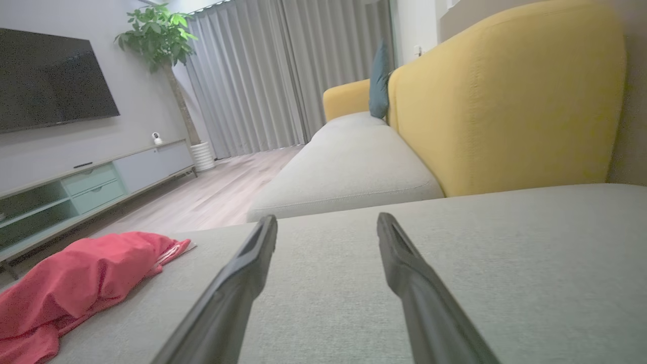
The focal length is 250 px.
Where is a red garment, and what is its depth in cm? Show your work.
Location: (75, 283)
Opposite edges: (56, 252), (101, 310)
Size in pixels = √((101 - 56)² + (310 - 252)²) = 73 px
True size ≈ 9.6 cm
Depth = focal length × true size / size in pixels = 250 × 9.6 / 73 = 32.9 cm
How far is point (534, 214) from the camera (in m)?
0.334
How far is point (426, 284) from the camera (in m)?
0.071
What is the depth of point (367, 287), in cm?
26.7
